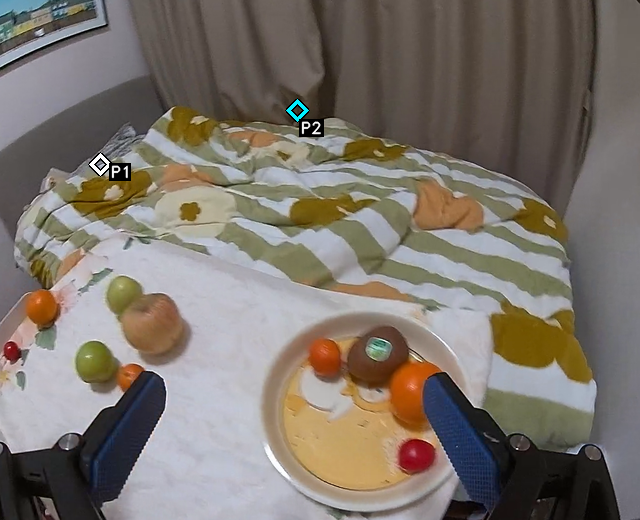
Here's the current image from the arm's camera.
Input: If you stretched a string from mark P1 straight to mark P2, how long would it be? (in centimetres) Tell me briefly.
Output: I get 95 cm.
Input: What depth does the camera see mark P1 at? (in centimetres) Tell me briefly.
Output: The camera is 110 cm from mark P1.
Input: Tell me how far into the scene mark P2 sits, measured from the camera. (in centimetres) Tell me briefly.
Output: About 132 cm.
